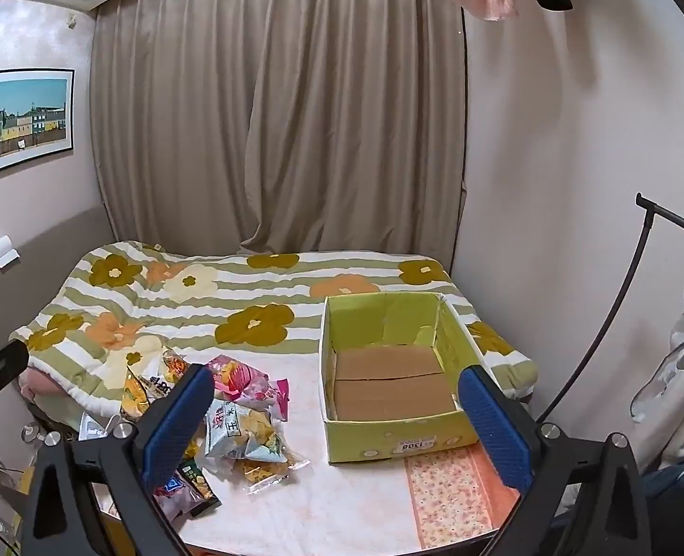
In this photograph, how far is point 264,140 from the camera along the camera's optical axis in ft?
4.226

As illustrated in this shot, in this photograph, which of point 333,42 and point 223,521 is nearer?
point 223,521

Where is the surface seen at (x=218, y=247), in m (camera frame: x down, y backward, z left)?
(-0.188, -1.648, 0.739)

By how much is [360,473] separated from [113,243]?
6.103 ft

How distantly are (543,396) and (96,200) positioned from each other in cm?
245.9

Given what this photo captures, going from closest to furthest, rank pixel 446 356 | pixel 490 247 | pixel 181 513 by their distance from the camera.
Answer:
pixel 181 513, pixel 446 356, pixel 490 247

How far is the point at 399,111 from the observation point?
1310 millimetres

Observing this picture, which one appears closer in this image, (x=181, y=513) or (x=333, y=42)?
(x=181, y=513)

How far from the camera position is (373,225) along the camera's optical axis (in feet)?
5.199

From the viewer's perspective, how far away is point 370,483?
345 mm

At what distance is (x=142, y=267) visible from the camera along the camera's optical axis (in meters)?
1.253

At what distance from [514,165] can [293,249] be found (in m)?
1.221

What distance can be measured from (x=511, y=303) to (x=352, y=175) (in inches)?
38.85

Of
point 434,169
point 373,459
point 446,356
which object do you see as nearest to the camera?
point 373,459

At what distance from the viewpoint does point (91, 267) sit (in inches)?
42.51

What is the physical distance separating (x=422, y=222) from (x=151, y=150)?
5.397 feet

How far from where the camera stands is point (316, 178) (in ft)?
4.816

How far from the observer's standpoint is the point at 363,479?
0.351 metres

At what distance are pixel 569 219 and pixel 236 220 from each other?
5.172 feet

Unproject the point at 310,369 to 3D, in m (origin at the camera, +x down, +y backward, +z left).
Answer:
(0.182, -0.562, 0.063)

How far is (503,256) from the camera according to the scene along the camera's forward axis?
114.3cm

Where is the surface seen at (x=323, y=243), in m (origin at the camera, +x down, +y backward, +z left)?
(-0.192, -1.644, 0.104)

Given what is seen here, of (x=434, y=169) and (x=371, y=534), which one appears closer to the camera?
(x=371, y=534)
